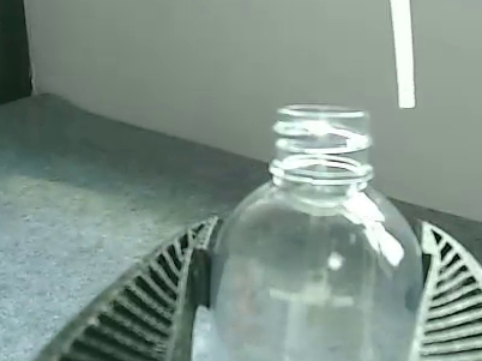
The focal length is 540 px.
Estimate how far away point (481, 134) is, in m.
0.461
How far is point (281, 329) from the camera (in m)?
0.108
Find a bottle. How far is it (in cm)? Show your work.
Pixel: (315, 258)
Edges: (212, 260), (420, 263)
Size in the image = sqrt((420 - 212)^2 + (263 - 260)^2) = 208 px
Physical size ≈ 4.3 cm
Depth = focal length * physical size / size in the image = 540 * 4.3 / 208 = 11.2 cm
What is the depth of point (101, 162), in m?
0.566
